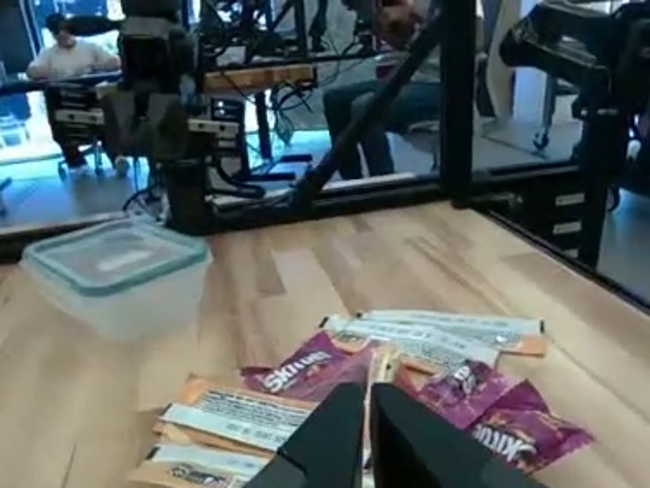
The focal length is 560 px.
Operator: what sideways move puts the gripper in line with the purple packet seen at [462, 390]? No need to be exact.
Robot: Right 8 cm.
Operator: What is the projected distance from the fingertips to the purple packet seen at [462, 390] along the approach direction? No need to be exact.
Robot: Approximately 21 cm.
